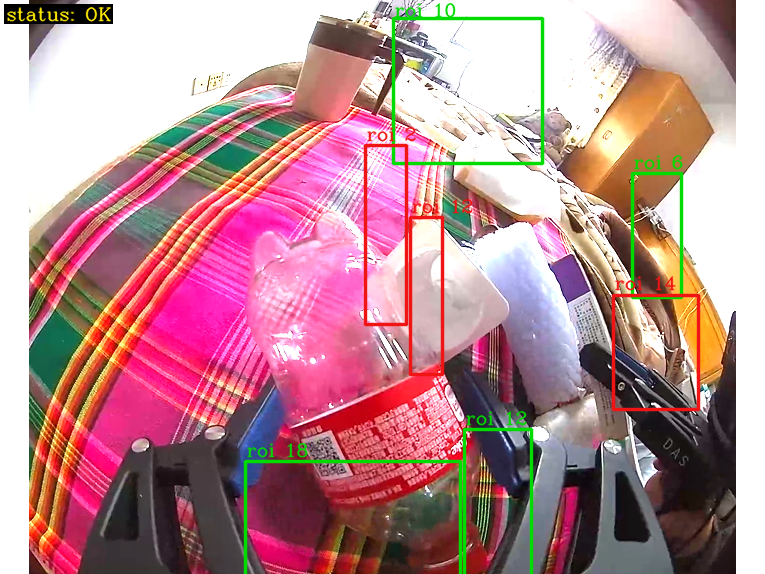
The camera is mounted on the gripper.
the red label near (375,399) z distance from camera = 0.076 m.
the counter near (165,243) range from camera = 0.126 m.
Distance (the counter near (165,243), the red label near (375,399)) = 0.145 m.
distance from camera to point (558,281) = 0.162 m.
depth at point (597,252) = 0.619 m.
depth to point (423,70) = 1.699 m.
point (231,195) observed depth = 0.167 m.
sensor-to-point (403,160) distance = 0.301 m.
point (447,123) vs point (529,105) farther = Point (529,105).
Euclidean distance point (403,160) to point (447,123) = 0.546 m.
